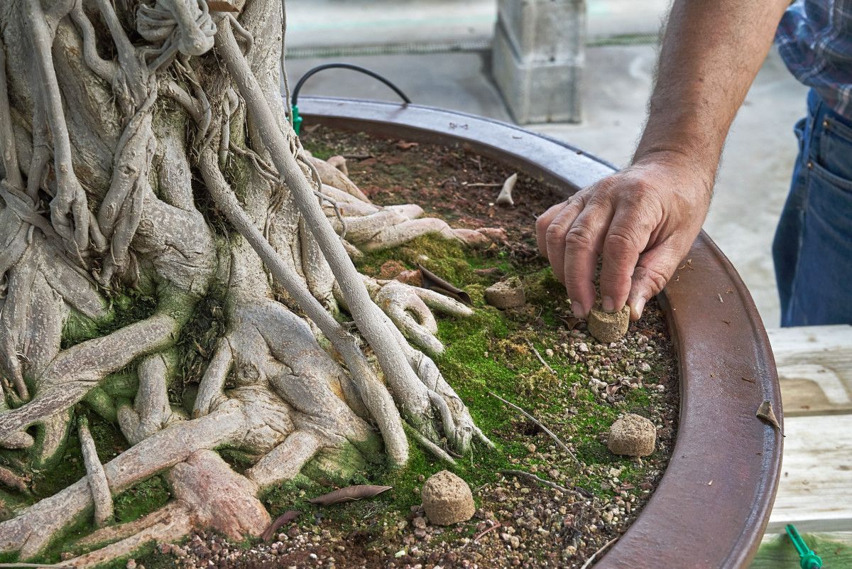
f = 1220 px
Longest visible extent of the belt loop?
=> 6.6 centimeters
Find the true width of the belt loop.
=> 1.4 centimeters
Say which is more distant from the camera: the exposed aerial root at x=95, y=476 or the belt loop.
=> The belt loop
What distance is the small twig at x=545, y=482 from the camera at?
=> 81.3 centimeters
